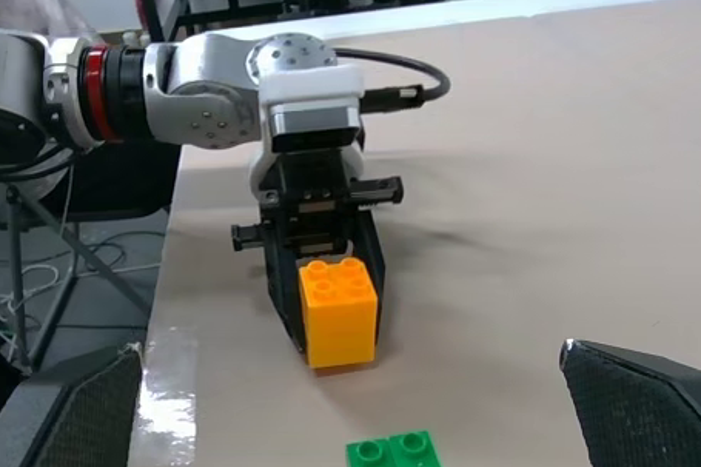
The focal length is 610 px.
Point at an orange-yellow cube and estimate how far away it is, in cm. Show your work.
Position in the image: (338, 290)
Edge pixels: (336, 265), (346, 364)
Apparent size = √((346 - 336)² + (364 - 265)²) = 100 px
Actual size ≈ 4.6 cm
Depth = focal length · actual size / apparent size = 610 · 4.6 / 100 = 28.1 cm
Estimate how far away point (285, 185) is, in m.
0.305
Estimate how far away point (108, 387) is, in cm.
8.3
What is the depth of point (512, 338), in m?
0.295
